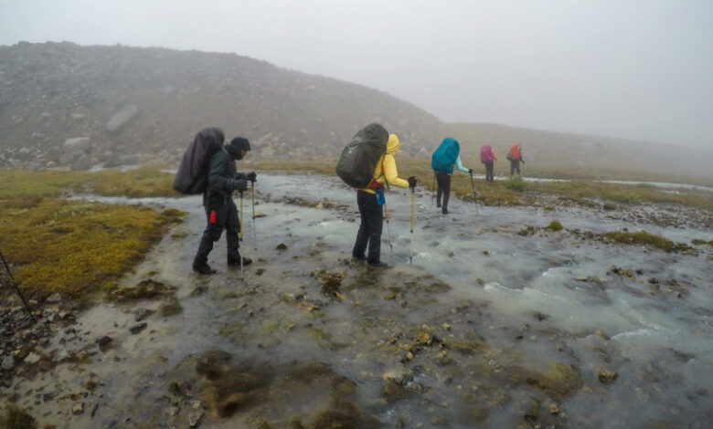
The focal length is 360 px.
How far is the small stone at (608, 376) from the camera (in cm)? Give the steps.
Edge pixels: (596, 376), (618, 376)
True size ≈ 35.1 cm
Apparent size = 618 - 596 = 22 px
Depth = focal length · true size / apparent size = 360 · 35.1 / 22 = 574.4 cm
